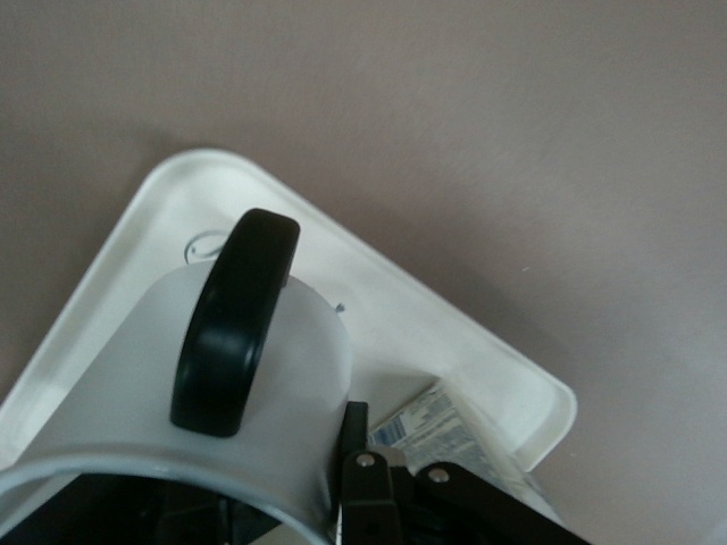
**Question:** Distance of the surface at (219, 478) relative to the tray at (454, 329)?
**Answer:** Looks like 7.7 inches.

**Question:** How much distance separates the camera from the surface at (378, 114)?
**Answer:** Estimated at 8.3 inches.

